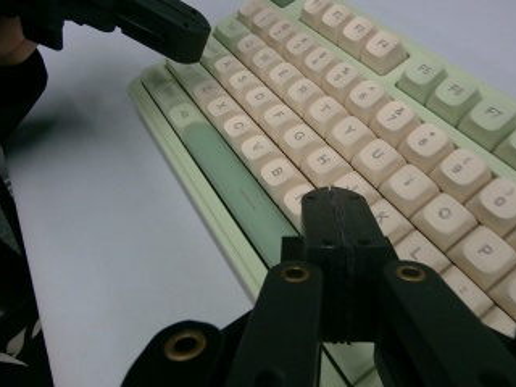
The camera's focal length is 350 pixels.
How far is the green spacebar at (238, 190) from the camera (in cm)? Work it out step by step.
Actual span: about 1.6 cm
Edge pixels: (225, 200), (253, 179)
Apparent span = sqrt((253 - 225)^2 + (200 - 179)^2) = 35 px
Distance from the camera = focal length * actual span / apparent span = 350 * 1.6 / 35 = 16.0 cm
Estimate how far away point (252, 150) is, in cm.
16.9
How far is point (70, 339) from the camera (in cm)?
16.6
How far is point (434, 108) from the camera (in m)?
0.161
